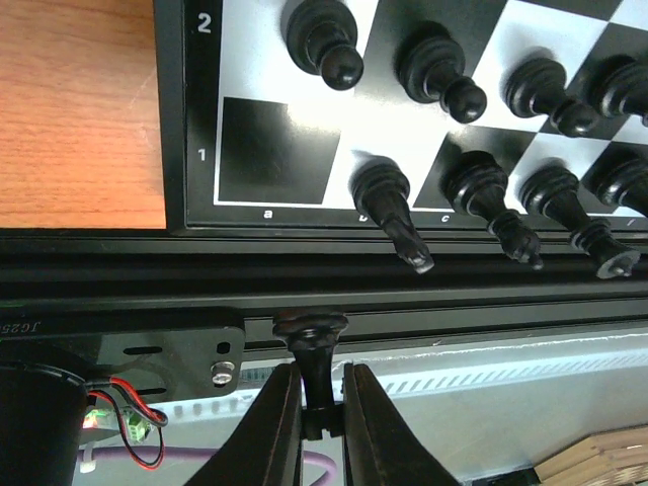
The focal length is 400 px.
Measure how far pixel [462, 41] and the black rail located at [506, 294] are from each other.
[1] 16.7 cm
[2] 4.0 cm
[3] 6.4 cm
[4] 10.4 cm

1

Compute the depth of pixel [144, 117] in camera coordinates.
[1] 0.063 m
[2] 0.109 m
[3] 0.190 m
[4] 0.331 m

2

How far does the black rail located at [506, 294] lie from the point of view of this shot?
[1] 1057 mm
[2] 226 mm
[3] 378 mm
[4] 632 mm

2

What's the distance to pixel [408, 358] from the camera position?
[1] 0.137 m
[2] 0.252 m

2

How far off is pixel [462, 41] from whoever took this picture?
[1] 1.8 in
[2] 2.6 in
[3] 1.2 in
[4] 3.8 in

4

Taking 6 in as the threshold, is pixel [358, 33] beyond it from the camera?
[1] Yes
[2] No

2

